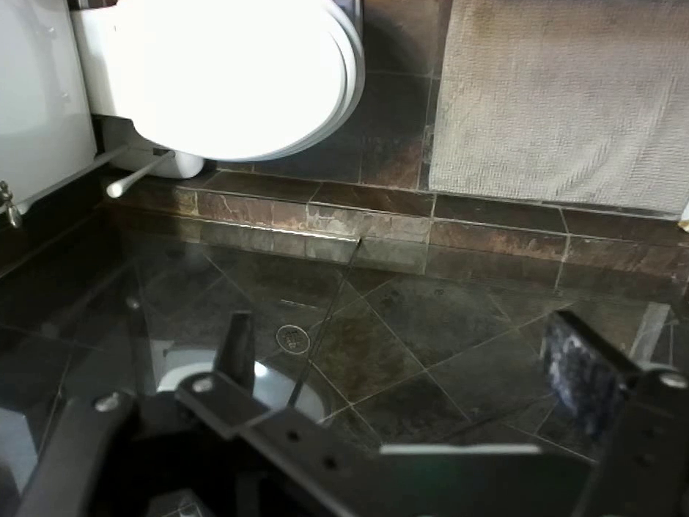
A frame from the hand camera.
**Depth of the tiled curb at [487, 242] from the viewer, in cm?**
About 128.8 cm.

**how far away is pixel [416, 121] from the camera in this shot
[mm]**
Roughly 1341 mm.

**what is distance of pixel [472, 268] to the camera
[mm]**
Its depth is about 1334 mm.

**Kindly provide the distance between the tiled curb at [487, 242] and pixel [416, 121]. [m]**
Best guess: 0.342 m.

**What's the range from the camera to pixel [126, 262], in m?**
I'd estimate 1.405 m.

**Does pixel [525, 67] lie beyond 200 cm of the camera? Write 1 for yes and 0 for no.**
0

